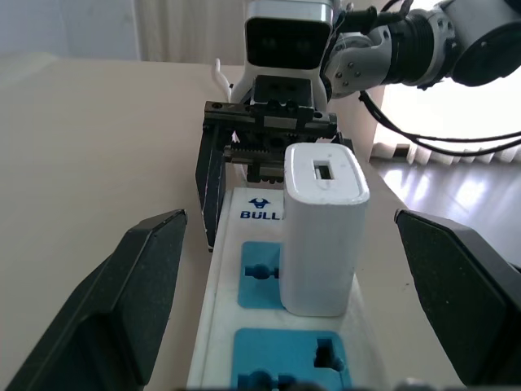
How long is the white charger, measured along its longest visible side? A rough figure will do. Spell it out.
Answer: six centimetres
What would you say the width of the white charger is? A rough figure will do. Spell it out.
Answer: two centimetres
How far is the white charger from where the picture was taken? A rough figure will do. Spell it out.
Answer: nine centimetres
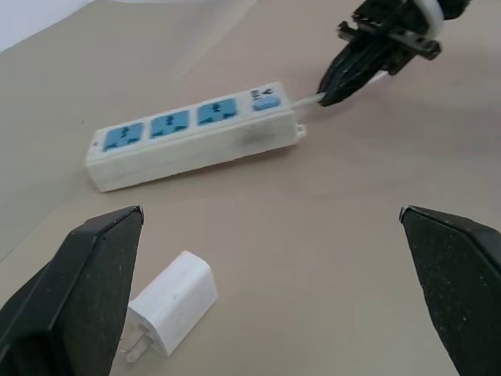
How long is the charger, measured along its longest visible side? A rough figure will do. Spell it out.
Answer: seven centimetres
How far is the charger from where the picture was taken? A rough figure will do. Spell it out.
Answer: twenty-one centimetres
